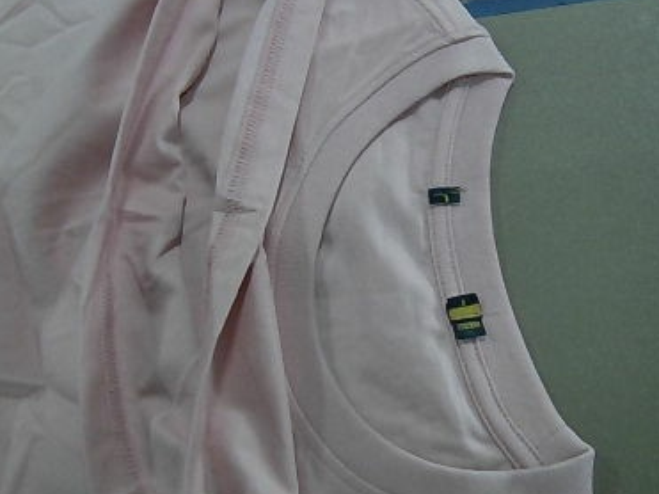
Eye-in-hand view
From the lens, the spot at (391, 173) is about 32.7 centimeters away.
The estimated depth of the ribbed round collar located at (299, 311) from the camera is 31.4 centimeters.
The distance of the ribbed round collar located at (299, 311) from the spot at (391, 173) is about 6.6 centimeters.
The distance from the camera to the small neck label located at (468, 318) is 29.6 centimeters.
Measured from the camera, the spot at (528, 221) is 30.7 centimeters away.
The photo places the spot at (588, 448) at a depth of 26.8 centimeters.
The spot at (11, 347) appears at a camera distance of 33.1 centimeters.
